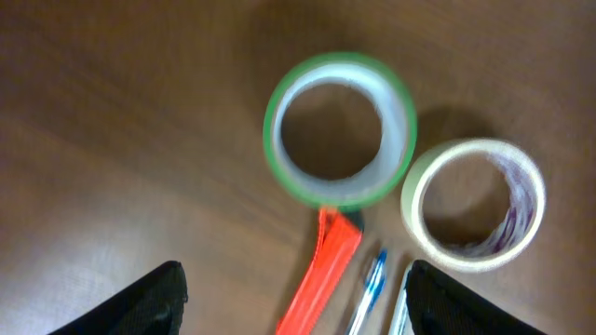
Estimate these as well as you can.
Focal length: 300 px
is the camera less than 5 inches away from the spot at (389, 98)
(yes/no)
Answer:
no
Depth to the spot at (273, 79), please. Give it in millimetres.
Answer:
~222 millimetres
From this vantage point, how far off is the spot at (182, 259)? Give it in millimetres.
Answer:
~243 millimetres
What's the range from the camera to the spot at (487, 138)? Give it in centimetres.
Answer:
~22.3 centimetres
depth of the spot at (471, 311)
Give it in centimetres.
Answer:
~6.3 centimetres
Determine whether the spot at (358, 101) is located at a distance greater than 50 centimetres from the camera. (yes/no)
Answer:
no
